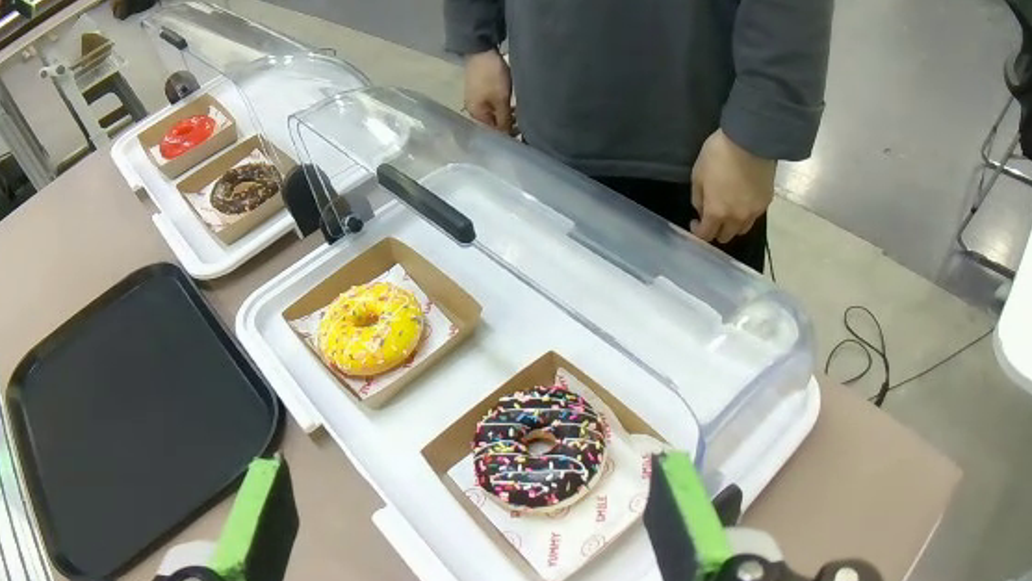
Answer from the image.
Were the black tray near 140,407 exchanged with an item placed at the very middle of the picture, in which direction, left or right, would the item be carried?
left
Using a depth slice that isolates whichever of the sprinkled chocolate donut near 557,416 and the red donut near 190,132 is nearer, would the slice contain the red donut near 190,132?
no
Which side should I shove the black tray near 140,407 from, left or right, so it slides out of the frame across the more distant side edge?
left
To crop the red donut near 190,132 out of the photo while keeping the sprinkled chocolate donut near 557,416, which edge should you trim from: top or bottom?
top
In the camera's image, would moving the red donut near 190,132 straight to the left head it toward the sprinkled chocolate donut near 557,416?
no
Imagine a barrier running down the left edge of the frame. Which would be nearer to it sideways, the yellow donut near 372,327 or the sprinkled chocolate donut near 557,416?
the yellow donut
